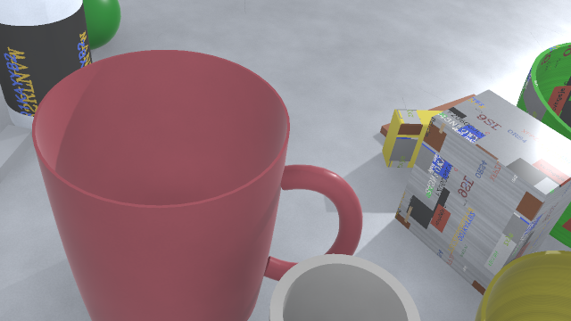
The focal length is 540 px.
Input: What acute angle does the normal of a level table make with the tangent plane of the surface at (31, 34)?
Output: 0 deg
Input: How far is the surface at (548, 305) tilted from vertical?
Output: 36 deg
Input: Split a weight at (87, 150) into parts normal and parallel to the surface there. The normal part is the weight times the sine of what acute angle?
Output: 1 deg
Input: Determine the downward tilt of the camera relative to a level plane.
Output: 42 deg
